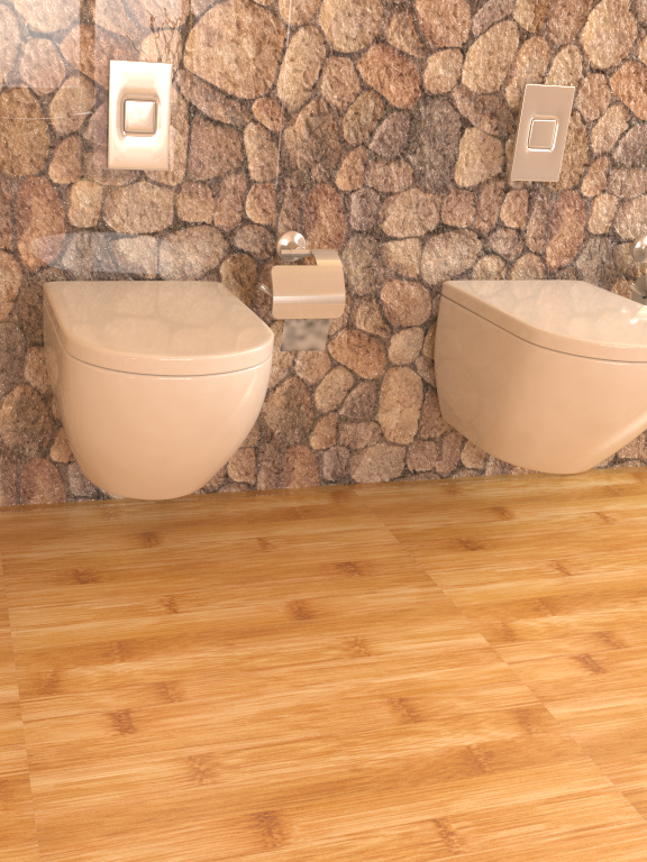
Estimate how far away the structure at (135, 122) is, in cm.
191.4
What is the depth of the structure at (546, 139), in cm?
215.4
